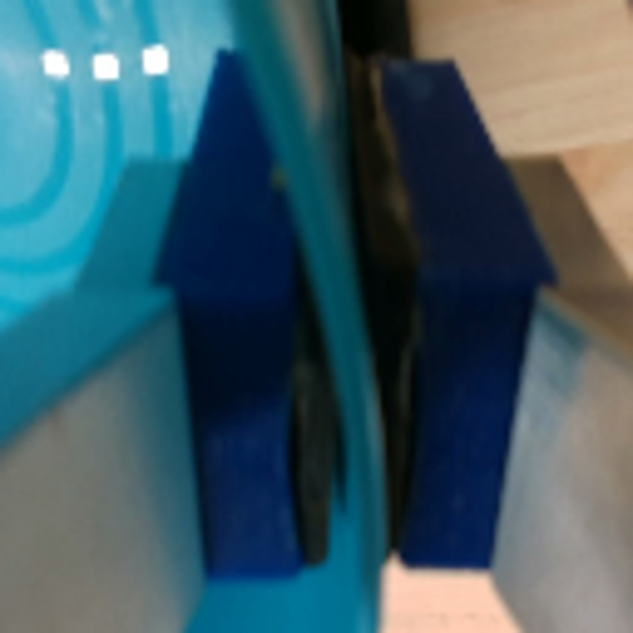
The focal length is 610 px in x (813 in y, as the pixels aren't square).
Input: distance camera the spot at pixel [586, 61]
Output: 35.1 centimetres
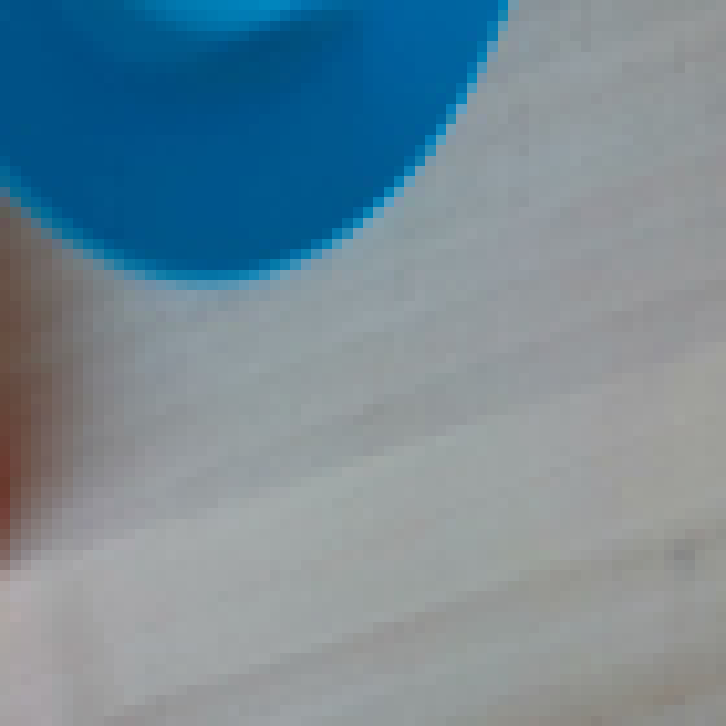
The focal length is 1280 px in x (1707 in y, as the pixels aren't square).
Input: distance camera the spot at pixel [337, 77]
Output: 25.2 centimetres
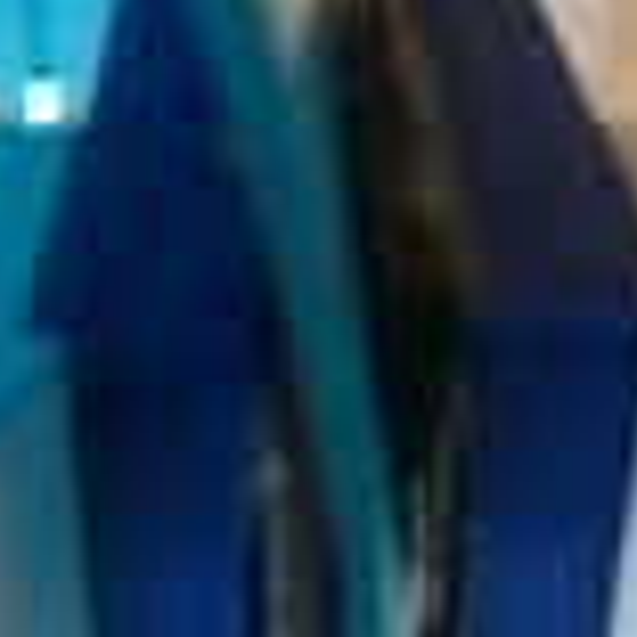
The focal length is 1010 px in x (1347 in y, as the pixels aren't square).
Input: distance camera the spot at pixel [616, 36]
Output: 32.8 centimetres
